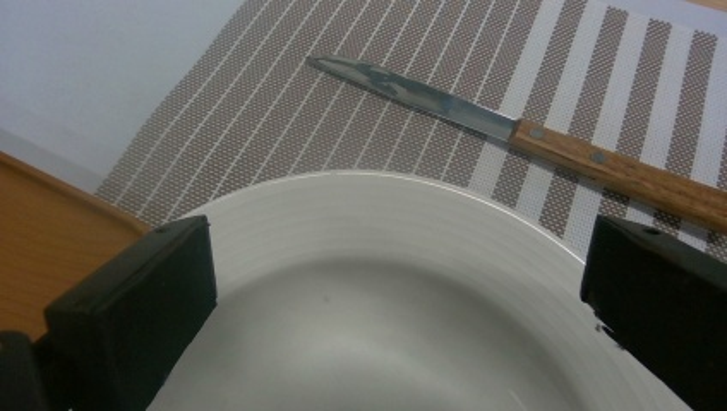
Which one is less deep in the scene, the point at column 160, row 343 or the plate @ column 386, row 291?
point at column 160, row 343
